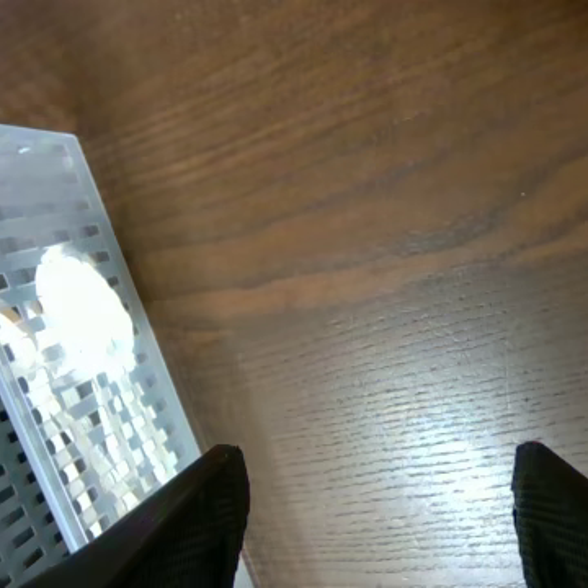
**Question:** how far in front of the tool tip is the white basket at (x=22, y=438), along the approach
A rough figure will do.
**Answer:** 8cm.

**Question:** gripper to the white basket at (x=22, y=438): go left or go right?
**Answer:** Left.

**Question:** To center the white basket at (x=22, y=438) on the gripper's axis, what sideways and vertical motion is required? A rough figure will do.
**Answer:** Left 13cm and down 6cm.

